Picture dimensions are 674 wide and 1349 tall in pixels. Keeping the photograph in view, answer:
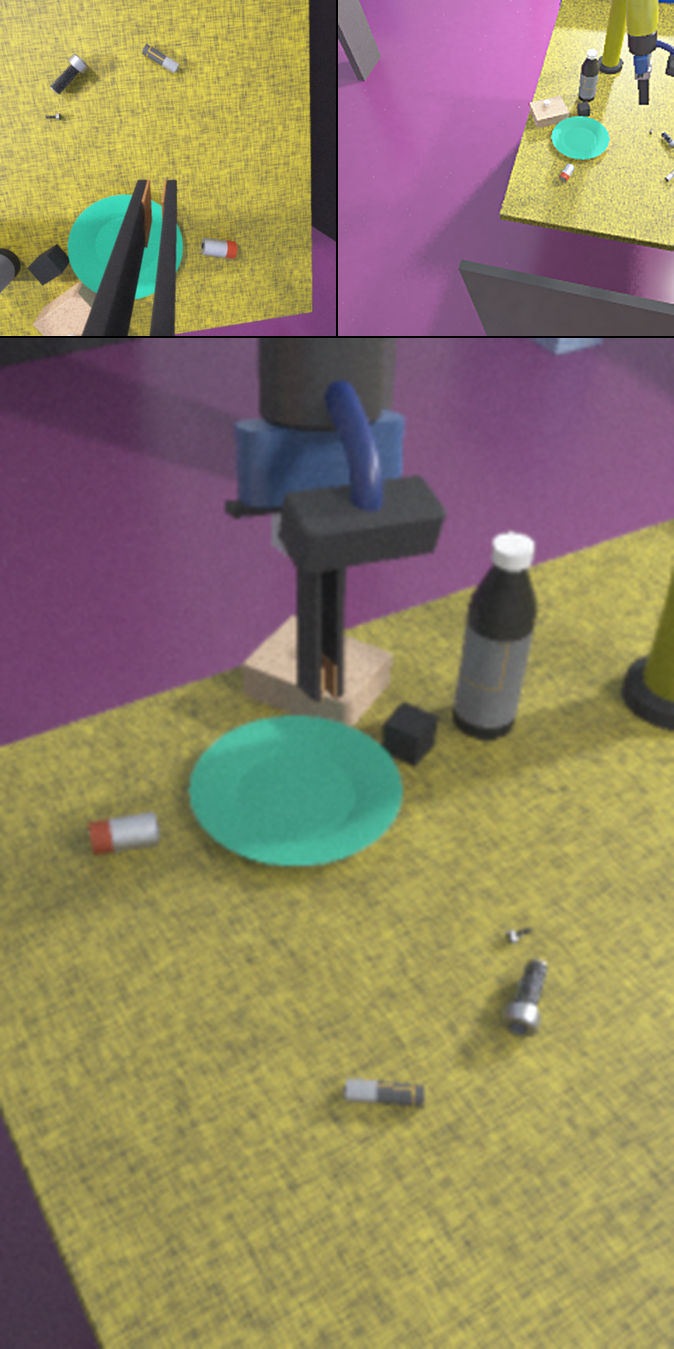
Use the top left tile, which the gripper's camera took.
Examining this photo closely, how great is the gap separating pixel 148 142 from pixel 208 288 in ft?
0.853

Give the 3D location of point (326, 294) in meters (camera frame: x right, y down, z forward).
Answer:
(0.784, 0.628, 1.147)

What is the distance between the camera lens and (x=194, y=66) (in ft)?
1.082

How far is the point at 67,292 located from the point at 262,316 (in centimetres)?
32.6

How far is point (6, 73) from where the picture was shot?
0.322 metres

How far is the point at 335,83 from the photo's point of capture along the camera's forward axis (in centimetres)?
56.2

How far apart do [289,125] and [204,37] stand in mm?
177

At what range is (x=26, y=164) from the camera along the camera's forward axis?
34.3 centimetres

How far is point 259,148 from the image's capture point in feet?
1.160

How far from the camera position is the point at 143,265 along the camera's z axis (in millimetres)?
374

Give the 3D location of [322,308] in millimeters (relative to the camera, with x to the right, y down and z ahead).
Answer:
(771, 704, 1160)

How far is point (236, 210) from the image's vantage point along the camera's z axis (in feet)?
1.211

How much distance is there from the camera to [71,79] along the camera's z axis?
0.313m

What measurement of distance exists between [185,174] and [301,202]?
7.64 inches

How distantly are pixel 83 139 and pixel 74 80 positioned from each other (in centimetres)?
8.0

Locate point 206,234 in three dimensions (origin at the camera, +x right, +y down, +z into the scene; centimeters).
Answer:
(6.1, 10.6, 37.4)

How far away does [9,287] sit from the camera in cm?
37.5

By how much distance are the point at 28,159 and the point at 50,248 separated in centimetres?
13.6

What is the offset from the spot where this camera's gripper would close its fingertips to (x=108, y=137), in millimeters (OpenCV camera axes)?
(-80, -59, 228)
